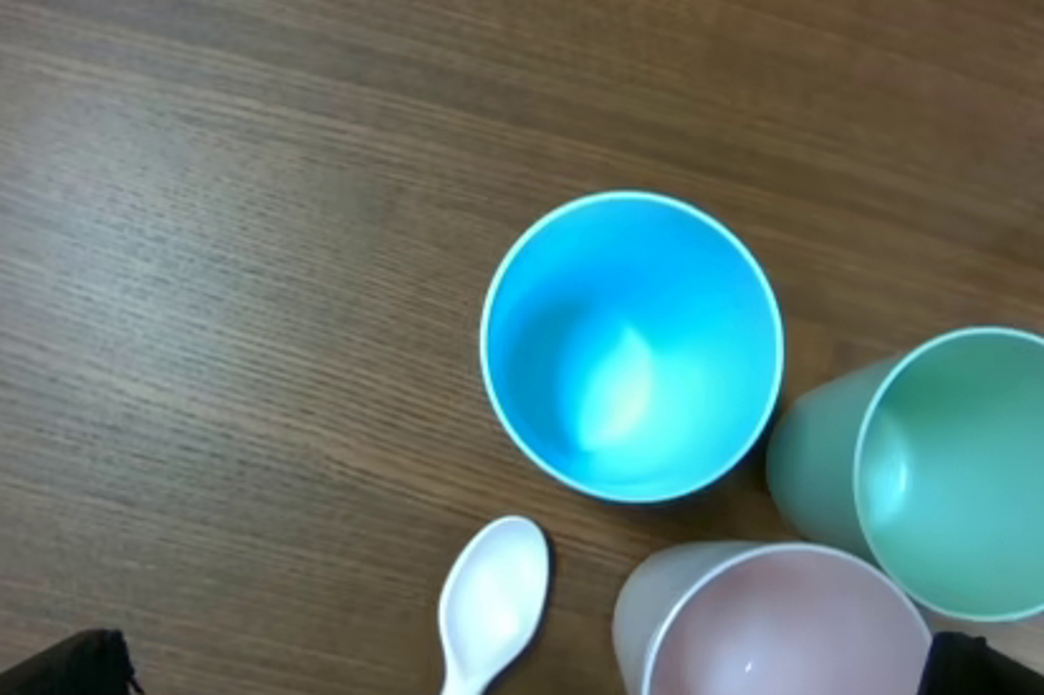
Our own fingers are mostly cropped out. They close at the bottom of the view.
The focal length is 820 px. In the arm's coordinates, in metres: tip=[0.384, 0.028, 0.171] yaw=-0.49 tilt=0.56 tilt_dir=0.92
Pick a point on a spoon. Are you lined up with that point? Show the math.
Spoon: pixel (491, 602)
Going straight down, the gripper lands at: (472, 535)
Offset right in the image ~ 0.007 m
Offset up in the image ~ -0.021 m
Image right, in the arm's axes = (cos(yaw), sin(yaw)) = (cos(-0.49), sin(-0.49)) = (0.882, -0.471)
Image up, in the arm's axes = (-sin(yaw), cos(yaw)) = (0.471, 0.882)
Move = offset right * image right + offset up * image up = 0.007 * (0.882, -0.471) + (-0.021) * (0.471, 0.882) = (-0.004, -0.022) m
New position = tip + move = (0.384, 0.028) + (-0.004, -0.022) = (0.380, 0.006) m
Distance to move = sqrt((-0.004)**2 + (-0.022)**2) = 0.022 m
Lined up (within 0.02 m)? 0.022 >= 0.02, so no
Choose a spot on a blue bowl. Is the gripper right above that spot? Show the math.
Blue bowl: pixel (633, 317)
Going straight down, the gripper lands at: (472, 535)
Offset right in the image ~ 0.054 m
Offset up in the image ~ 0.074 m
Image right, in the arm's axes = (cos(yaw), sin(yaw)) = (cos(-0.49), sin(-0.49)) = (0.882, -0.471)
Image up, in the arm's axes = (-sin(yaw), cos(yaw)) = (0.471, 0.882)
Move = offset right * image right + offset up * image up = 0.054 * (0.882, -0.471) + 0.074 * (0.471, 0.882) = (0.082, 0.040) m
New position = tip + move = (0.384, 0.028) + (0.082, 0.040) = (0.466, 0.068) m
Distance to move = sqrt(0.082**2 + 0.040**2) = 0.091 m
Lined up (within 0.02 m)? 0.091 >= 0.02, so no
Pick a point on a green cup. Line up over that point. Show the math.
Green cup: pixel (951, 453)
Going straight down, the gripper lands at: (472, 535)
Offset right in the image ~ 0.159 m
Offset up in the image ~ 0.028 m
Image right, in the arm's axes = (cos(yaw), sin(yaw)) = (cos(-0.49), sin(-0.49)) = (0.882, -0.471)
Image up, in the arm's axes = (-sin(yaw), cos(yaw)) = (0.471, 0.882)
Move = offset right * image right + offset up * image up = 0.159 * (0.882, -0.471) + 0.028 * (0.471, 0.882) = (0.153, -0.050) m
New position = tip + move = (0.384, 0.028) + (0.153, -0.050) = (0.537, -0.022) m
Distance to move = sqrt(0.153**2 + (-0.050)**2) = 0.161 m
Lined up before the move (within 0.02 m)? 0.161 >= 0.02, so no
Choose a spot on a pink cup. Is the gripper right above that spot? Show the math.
Pink cup: pixel (772, 635)
Going straight down, the gripper lands at: (472, 535)
Offset right in the image ~ 0.093 m
Offset up in the image ~ -0.028 m
Image right, in the arm's axes = (cos(yaw), sin(yaw)) = (cos(-0.49), sin(-0.49)) = (0.882, -0.471)
Image up, in the arm's axes = (-sin(yaw), cos(yaw)) = (0.471, 0.882)
Move = offset right * image right + offset up * image up = 0.093 * (0.882, -0.471) + (-0.028) * (0.471, 0.882) = (0.069, -0.068) m
New position = tip + move = (0.384, 0.028) + (0.069, -0.068) = (0.453, -0.040) m
Distance to move = sqrt(0.069**2 + (-0.068)**2) = 0.097 m
Lined up (within 0.02 m)? 0.097 >= 0.02, so no
